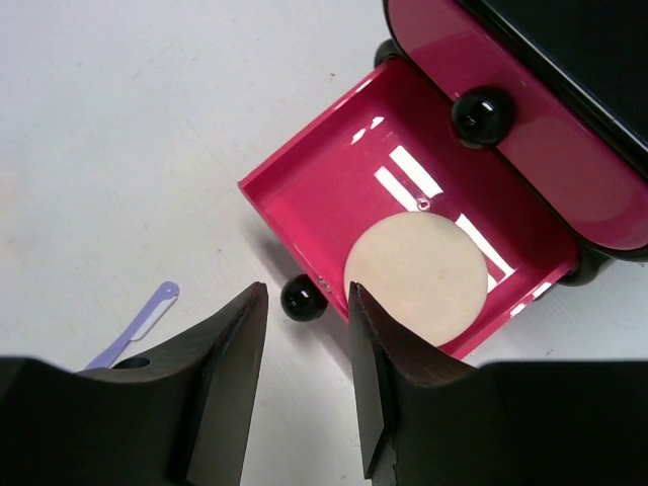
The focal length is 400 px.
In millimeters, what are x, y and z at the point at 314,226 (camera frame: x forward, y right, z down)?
(275, -7, -16)

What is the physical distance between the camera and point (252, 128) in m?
0.370

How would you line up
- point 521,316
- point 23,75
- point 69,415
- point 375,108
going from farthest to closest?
1. point 23,75
2. point 521,316
3. point 375,108
4. point 69,415

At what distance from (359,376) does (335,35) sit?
1.243 ft

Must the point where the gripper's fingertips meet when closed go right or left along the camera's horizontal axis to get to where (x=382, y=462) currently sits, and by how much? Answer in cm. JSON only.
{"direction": "right", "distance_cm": 1.8}

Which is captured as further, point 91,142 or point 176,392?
point 91,142

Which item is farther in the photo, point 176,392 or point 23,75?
point 23,75

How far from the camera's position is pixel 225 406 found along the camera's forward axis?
0.088 metres

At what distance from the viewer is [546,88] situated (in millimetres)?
169

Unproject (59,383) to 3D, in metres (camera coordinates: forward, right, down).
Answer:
(0.038, -0.025, 0.013)

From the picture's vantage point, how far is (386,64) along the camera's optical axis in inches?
10.14

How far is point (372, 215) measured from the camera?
27.0 cm

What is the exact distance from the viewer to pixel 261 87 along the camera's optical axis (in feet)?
1.255

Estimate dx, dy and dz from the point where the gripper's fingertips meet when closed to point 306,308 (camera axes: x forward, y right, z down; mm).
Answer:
(92, -5, 19)

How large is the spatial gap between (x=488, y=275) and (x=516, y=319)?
0.090 meters

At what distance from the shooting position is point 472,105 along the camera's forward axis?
18.6 cm

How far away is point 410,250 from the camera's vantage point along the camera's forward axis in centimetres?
25.0

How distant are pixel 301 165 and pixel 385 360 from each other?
0.213 meters

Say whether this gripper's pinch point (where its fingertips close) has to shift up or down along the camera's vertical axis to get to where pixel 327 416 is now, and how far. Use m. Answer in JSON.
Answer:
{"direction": "down", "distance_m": 0.109}

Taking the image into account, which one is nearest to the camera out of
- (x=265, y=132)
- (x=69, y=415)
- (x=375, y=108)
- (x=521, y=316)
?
(x=69, y=415)

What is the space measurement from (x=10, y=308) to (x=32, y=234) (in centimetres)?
6.6

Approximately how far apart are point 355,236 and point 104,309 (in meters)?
0.219

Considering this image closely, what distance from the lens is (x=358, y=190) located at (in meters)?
0.275

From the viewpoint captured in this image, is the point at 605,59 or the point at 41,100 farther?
the point at 41,100

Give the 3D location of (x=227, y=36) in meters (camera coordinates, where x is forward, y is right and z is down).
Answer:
(0.402, -0.099, -0.217)

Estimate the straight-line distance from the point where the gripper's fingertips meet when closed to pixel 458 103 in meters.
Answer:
0.119

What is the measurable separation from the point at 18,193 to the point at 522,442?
448 millimetres
